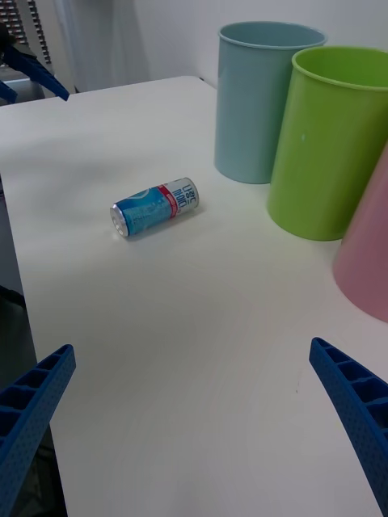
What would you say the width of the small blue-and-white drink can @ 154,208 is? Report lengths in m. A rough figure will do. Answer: about 0.05 m
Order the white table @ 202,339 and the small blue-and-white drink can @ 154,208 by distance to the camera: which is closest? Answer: the white table
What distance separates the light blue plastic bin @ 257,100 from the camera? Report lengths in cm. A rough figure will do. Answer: about 47 cm
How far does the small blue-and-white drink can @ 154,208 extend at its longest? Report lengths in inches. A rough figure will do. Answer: about 5 in
